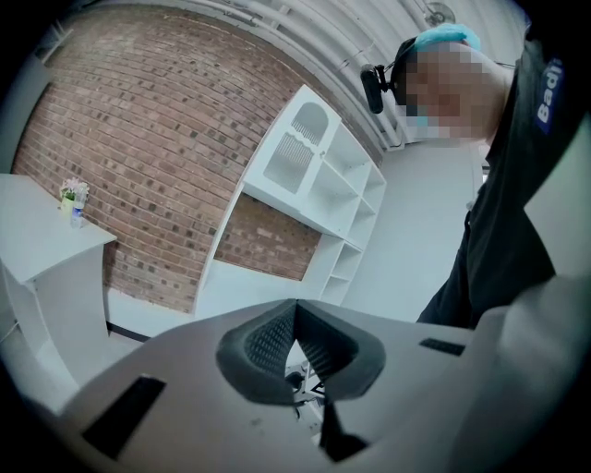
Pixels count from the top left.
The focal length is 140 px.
- proximity winner the spot at pixel (421,269) vs the spot at pixel (321,119): the spot at pixel (321,119)
- estimated depth of the spot at pixel (331,122): 0.661 metres
- camera depth of the spot at pixel (365,122): 1.305 metres
- depth to the spot at pixel (290,270): 1.091 metres
- the spot at pixel (185,236) camera distance: 0.683 metres
- the spot at pixel (239,273) range from camera: 0.805 metres
- 3D dist the spot at pixel (239,273) to the spot at pixel (321,119): 1.040 metres
